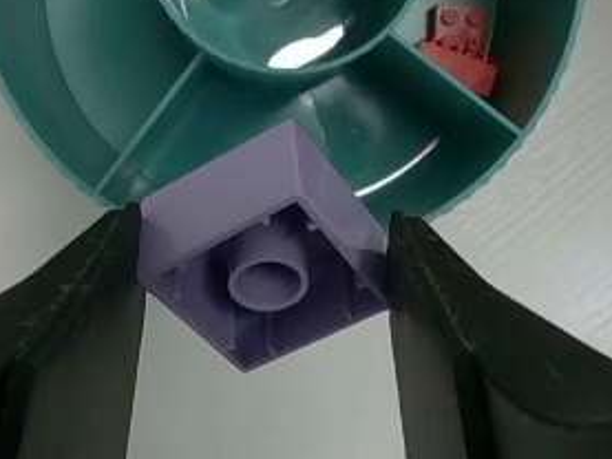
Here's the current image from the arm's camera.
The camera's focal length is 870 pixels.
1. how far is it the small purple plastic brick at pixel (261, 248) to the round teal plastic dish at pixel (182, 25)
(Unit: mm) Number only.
55
